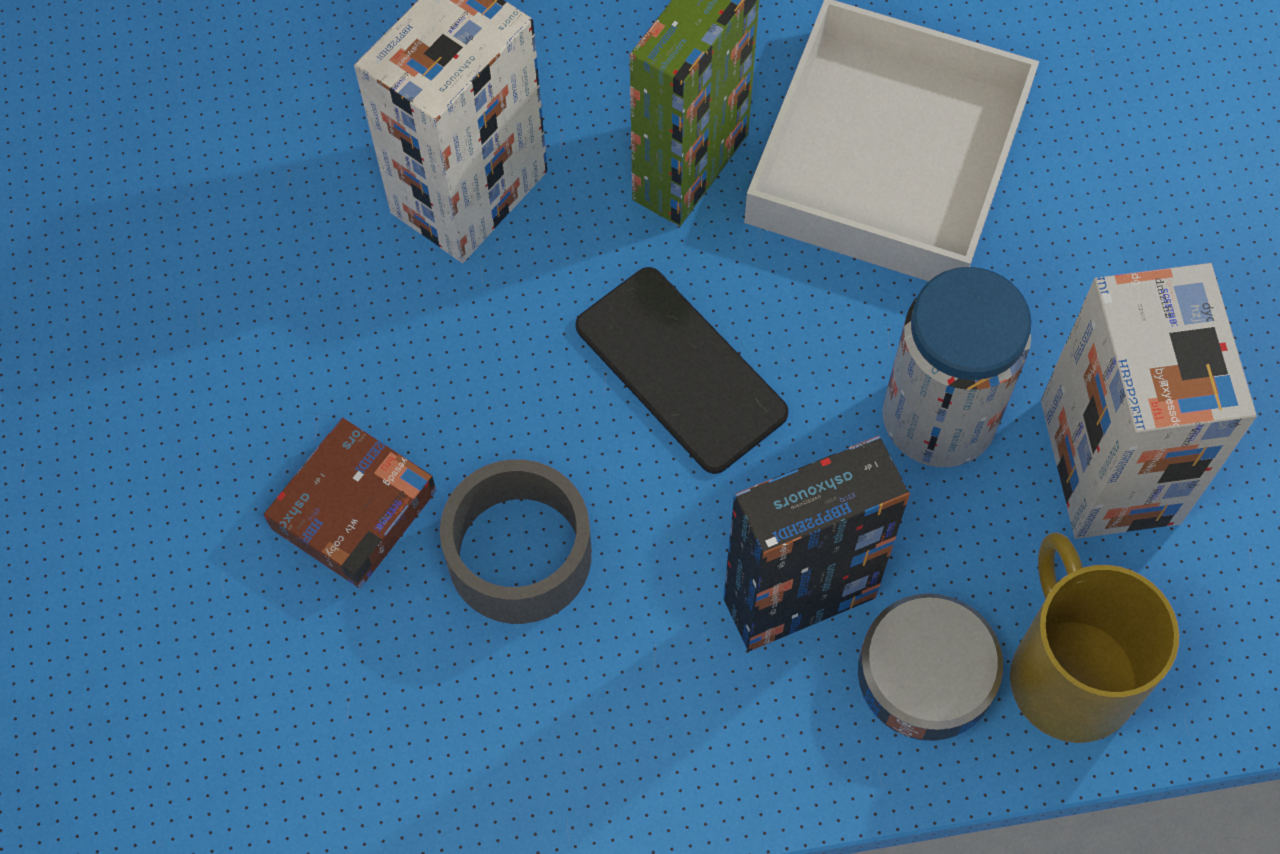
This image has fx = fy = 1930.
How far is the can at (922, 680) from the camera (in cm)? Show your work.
Physical size ~ 8.8 cm
Opposite edges: (897, 732), (961, 602)
Size in pixels = sqrt((961 - 897)**2 + (732 - 602)**2) = 145 px
Distance from the camera = focal length * physical size / size in pixels = 1930 * 8.8 / 145 = 117.1 cm
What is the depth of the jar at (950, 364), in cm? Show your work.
Physical size ~ 7.2 cm
Opposite edges: (898, 347), (1014, 386)
Size in pixels = sqrt((1014 - 898)**2 + (386 - 347)**2) = 122 px
Distance from the camera = focal length * physical size / size in pixels = 1930 * 7.2 / 122 = 113.9 cm
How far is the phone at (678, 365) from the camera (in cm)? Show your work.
Physical size ~ 14.5 cm
Opposite edges: (610, 291), (754, 446)
Size in pixels = sqrt((754 - 610)**2 + (446 - 291)**2) = 212 px
Distance from the camera = focal length * physical size / size in pixels = 1930 * 14.5 / 212 = 132.0 cm
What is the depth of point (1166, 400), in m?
1.078
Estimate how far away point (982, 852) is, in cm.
204.8
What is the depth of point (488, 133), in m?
1.220
